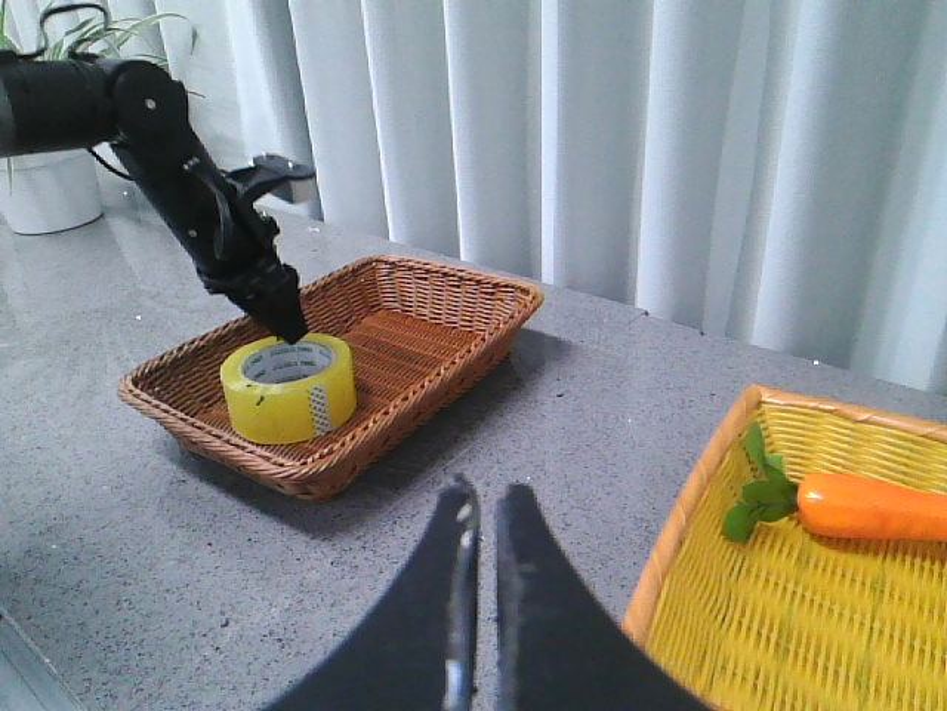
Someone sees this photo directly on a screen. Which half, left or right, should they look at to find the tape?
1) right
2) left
2
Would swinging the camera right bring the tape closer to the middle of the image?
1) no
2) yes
1
